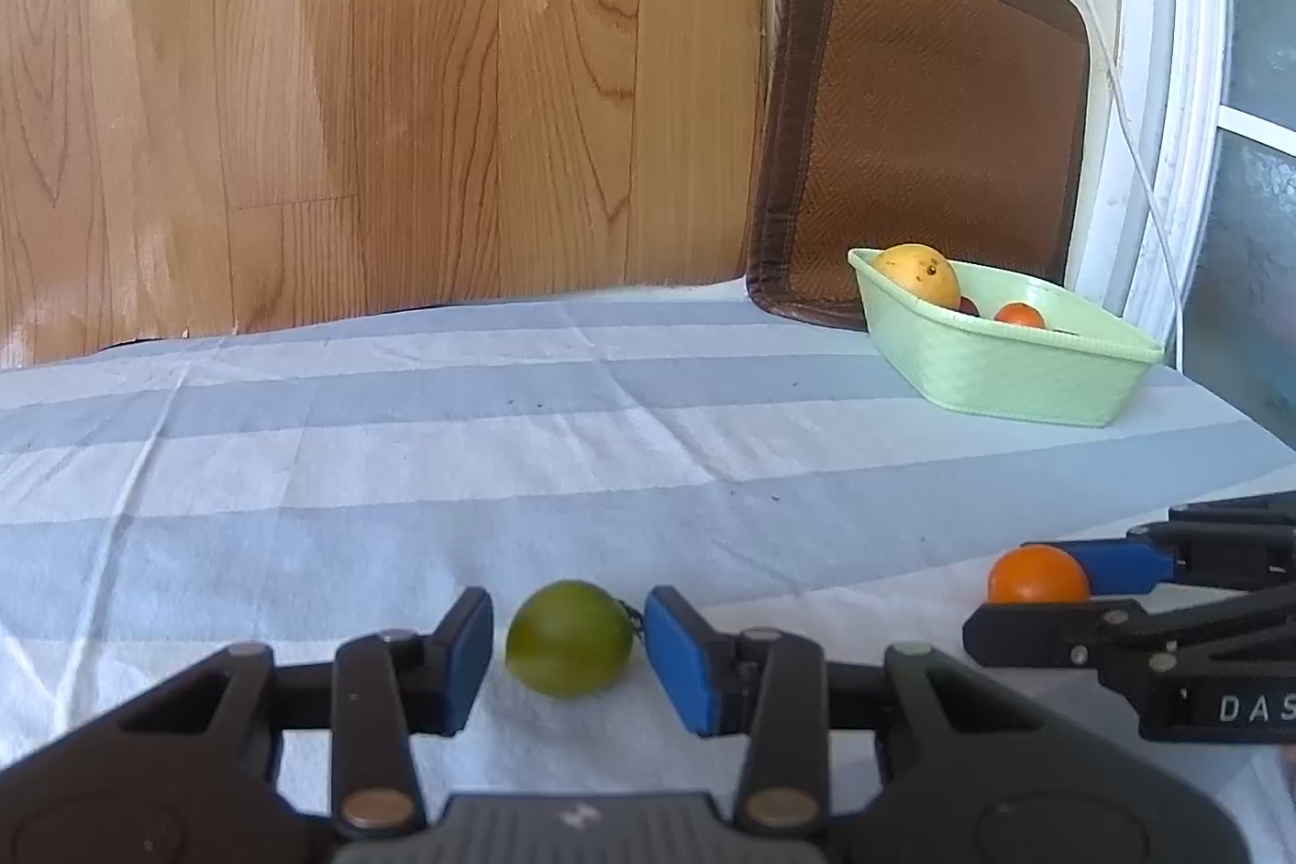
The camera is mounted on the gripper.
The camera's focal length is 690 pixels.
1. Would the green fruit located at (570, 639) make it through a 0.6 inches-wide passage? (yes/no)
no
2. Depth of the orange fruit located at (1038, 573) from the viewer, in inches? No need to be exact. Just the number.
7
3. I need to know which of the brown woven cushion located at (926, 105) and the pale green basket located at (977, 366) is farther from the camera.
brown woven cushion
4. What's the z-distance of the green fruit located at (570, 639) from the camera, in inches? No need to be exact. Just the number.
6
